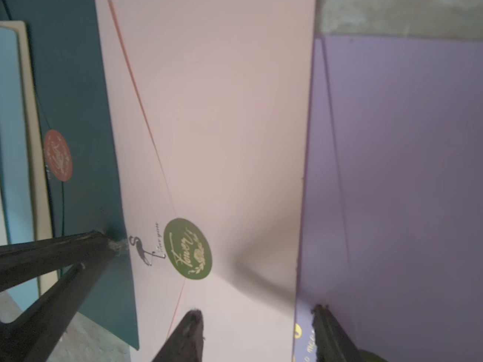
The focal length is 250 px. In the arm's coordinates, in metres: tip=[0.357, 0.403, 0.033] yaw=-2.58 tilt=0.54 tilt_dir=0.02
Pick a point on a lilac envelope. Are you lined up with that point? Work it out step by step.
Lilac envelope: pixel (472, 193)
Going straight down, the gripper lands at: (272, 299)
Offset right in the picture ≈ 0.060 m
Offset up in the picture ≈ 0.051 m
Picture right, in the arm's axes = (cos(yaw), sin(yaw)) = (cos(-2.58), sin(-2.58)) = (-0.846, -0.533)
Picture up, in the arm's axes = (-sin(yaw), cos(yaw)) = (0.533, -0.846)
Move = offset right · picture right + offset up · picture up = 0.060 · (-0.846, -0.533) + 0.051 · (0.533, -0.846) = (-0.024, -0.075) m
New position = tip + move = (0.357, 0.403) + (-0.024, -0.075) = (0.333, 0.328) m
Distance to move = √((-0.024)² + (-0.075)²) = 0.079 m
Lined up (within 0.02 m)? 0.079 ≥ 0.02, so no
